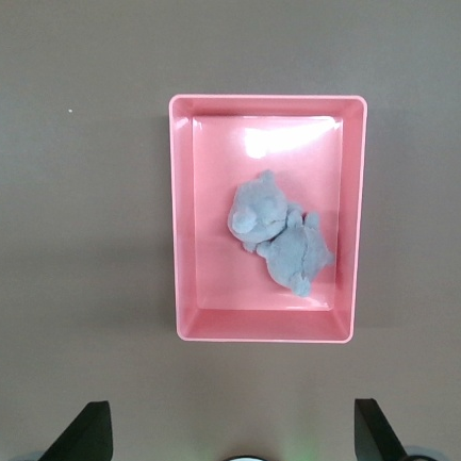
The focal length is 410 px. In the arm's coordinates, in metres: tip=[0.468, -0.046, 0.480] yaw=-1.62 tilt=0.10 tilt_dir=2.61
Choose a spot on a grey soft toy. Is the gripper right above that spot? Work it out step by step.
Grey soft toy: pixel (279, 245)
Going straight down, the gripper lands at: (263, 238)
Gap right in the image ~ 0.023 m
Gap up in the image ~ -0.011 m
Image right, in the arm's axes = (cos(yaw), sin(yaw)) = (cos(-1.62), sin(-1.62)) = (-0.049, -0.999)
Image up, in the arm's axes = (-sin(yaw), cos(yaw)) = (0.999, -0.049)
Move = gap right * image right + gap up * image up = 0.023 * (-0.049, -0.999) + (-0.011) * (0.999, -0.049) = (-0.012, -0.022) m
Goal = tip + move = (0.468, -0.046) + (-0.012, -0.022) = (0.456, -0.068) m
Length of the move = sqrt((-0.012)**2 + (-0.022)**2) = 0.025 m
Lined up (within 0.02 m)? 0.025 >= 0.02, so no
